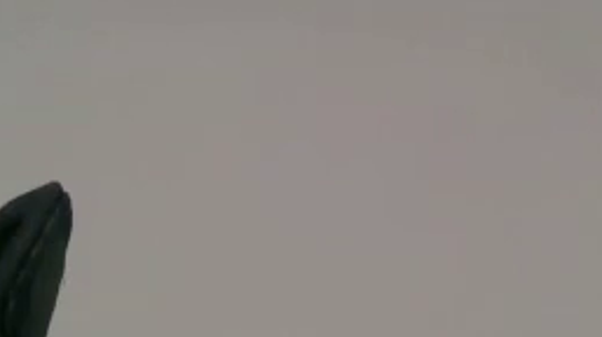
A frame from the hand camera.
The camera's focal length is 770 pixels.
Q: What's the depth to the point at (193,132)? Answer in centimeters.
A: 47.9 centimeters
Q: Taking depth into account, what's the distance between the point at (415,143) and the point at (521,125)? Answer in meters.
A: 0.069 meters
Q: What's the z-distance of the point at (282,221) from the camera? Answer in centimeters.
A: 41.1 centimeters
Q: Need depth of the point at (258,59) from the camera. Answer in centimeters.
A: 55.9 centimeters
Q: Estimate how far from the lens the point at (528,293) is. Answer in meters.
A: 0.370 meters
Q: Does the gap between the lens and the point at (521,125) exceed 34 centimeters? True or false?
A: true
